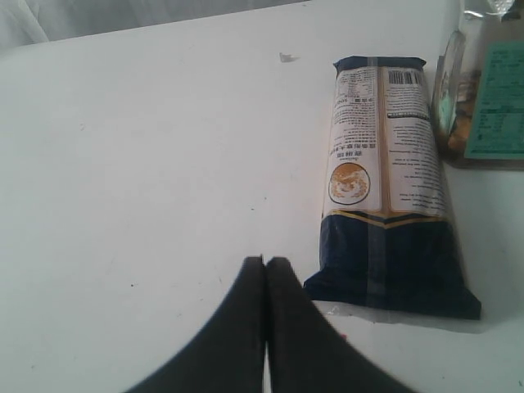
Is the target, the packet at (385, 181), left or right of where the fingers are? right
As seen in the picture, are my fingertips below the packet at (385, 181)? yes
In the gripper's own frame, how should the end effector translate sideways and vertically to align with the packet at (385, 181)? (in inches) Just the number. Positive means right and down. 3.4, 1.1
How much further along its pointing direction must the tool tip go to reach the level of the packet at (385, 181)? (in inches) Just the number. 6.4
